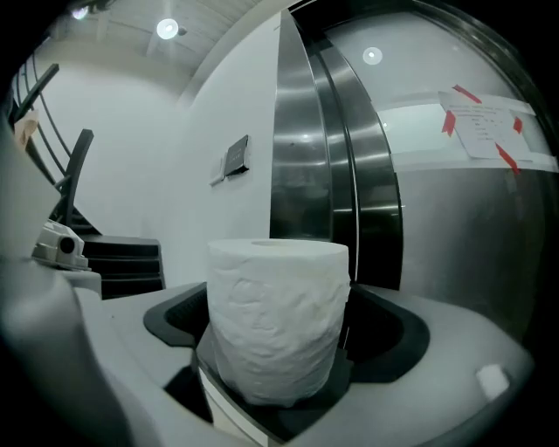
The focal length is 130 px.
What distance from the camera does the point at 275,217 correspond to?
0.16 meters

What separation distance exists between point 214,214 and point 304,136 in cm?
32.4

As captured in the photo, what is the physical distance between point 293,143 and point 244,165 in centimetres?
16.4

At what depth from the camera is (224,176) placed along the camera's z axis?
353mm

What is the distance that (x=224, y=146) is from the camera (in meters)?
0.39

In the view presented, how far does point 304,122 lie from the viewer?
146 millimetres

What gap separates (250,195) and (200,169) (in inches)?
14.45

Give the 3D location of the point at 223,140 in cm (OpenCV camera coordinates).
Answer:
(-19.9, -28.5, 40.0)

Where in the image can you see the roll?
(277,318)

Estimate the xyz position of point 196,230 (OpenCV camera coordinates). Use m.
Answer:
(-0.297, 0.032, 0.427)

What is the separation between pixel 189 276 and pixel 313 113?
598mm

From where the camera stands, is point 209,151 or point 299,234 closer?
point 299,234

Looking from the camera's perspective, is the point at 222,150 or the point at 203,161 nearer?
the point at 222,150

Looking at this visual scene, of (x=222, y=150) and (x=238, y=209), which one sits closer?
(x=238, y=209)

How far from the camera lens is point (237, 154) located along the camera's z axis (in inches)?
11.94

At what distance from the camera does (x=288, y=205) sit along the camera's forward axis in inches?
6.00

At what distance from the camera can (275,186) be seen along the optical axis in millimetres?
167

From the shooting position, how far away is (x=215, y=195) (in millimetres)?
375
